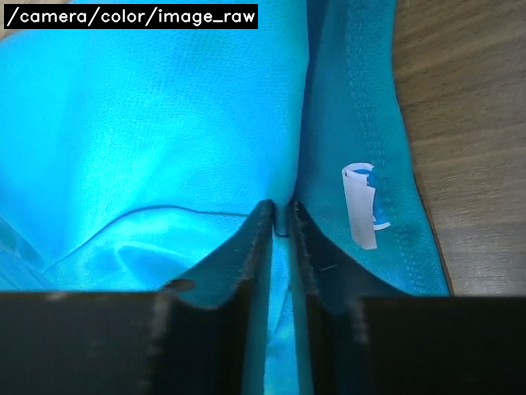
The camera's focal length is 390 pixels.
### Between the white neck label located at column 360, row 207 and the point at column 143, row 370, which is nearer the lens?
The point at column 143, row 370

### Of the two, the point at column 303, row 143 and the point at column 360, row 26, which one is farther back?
The point at column 303, row 143

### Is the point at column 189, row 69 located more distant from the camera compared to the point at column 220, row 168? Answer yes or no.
No

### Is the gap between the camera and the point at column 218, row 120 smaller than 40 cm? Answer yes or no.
Yes

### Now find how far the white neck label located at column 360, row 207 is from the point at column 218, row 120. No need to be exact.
Approx. 7 cm

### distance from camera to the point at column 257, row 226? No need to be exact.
Approx. 13 cm

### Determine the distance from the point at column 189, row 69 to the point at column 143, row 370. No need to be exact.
Approx. 14 cm

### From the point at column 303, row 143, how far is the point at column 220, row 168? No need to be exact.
Approx. 4 cm

